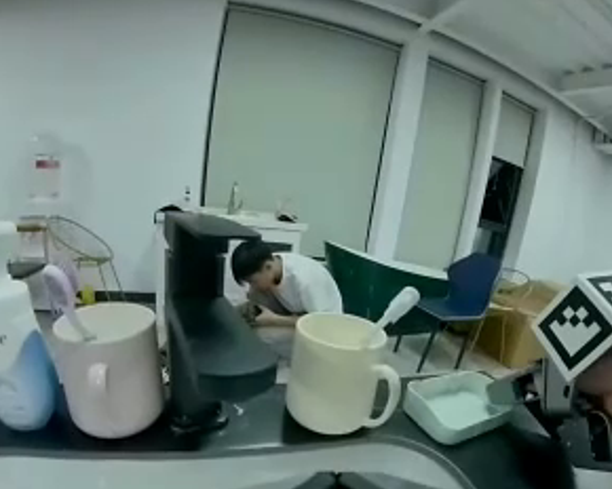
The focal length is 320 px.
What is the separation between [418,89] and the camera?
2826 millimetres

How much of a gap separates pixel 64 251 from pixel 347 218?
7.806 ft

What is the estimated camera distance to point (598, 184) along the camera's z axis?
3468mm

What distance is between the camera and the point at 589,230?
3.527 meters

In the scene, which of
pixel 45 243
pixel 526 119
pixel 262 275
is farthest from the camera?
pixel 526 119

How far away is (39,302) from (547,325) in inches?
117.33

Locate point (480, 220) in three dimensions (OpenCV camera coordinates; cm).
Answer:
(201.7, -35.0, 346.4)

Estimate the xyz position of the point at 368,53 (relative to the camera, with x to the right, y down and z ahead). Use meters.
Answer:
(0.543, -1.803, 2.841)

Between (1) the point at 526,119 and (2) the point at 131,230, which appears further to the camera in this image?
(1) the point at 526,119

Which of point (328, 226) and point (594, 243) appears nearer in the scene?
point (328, 226)

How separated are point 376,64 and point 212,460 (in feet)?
10.963

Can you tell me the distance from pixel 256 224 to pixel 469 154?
2410 mm

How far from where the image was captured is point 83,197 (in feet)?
7.579

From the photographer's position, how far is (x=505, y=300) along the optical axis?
7.249 feet

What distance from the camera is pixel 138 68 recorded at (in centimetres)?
231.5

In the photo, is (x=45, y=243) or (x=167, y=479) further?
(x=45, y=243)

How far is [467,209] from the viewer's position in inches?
125.20

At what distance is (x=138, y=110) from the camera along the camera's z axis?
2.360 m

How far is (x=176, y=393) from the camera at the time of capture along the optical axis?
23.5cm

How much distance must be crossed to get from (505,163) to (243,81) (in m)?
2.934

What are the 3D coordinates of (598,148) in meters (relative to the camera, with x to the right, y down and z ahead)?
(3.785, -1.498, 3.311)

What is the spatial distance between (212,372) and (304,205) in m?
2.786

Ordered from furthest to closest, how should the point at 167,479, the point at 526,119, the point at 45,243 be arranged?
1. the point at 526,119
2. the point at 45,243
3. the point at 167,479
